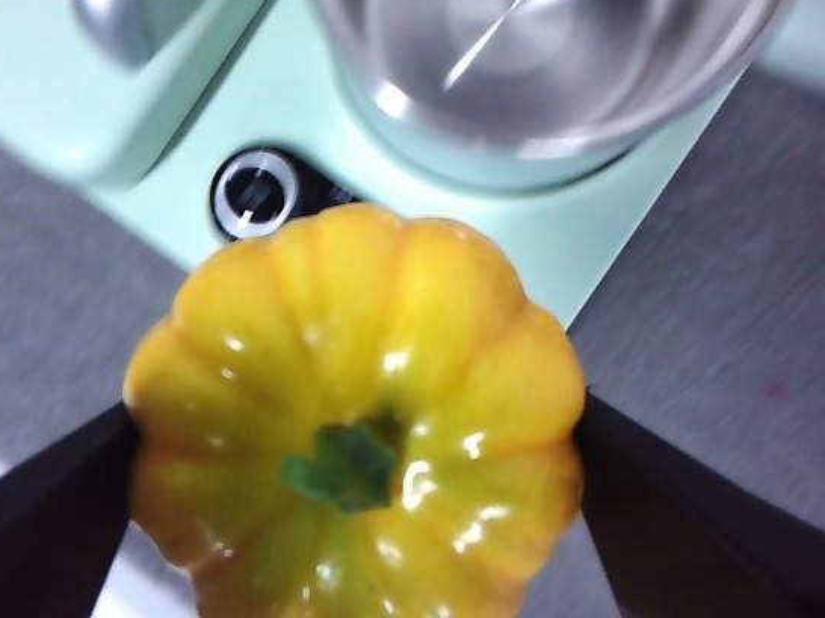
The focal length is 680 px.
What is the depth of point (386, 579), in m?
0.097
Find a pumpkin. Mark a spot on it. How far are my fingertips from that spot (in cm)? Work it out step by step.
Where the fingertips would meet: pixel (359, 416), depth: about 12.3 cm
Pumpkin: pixel (357, 414), depth: about 10.4 cm
Forward = object depth - fingertip depth = 10.4 - 12.3 = -1.9 cm
Right of the fingertips: about 0.0 cm
Down from the fingertips: about -0.5 cm
Distance = sqrt(forward^2 + right^2 + down^2) = sqrt((-1.9)^2 + 0.0^2 + (-0.5)^2) = 2.0 cm
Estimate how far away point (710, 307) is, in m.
0.329
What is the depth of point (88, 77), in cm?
27.1
